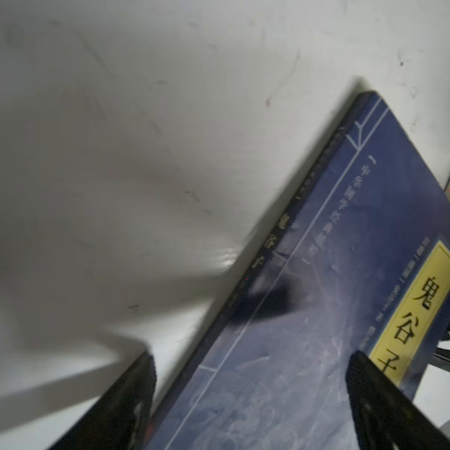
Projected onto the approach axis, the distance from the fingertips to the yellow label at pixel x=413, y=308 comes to 39 millimetres.
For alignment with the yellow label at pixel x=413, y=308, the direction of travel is right.
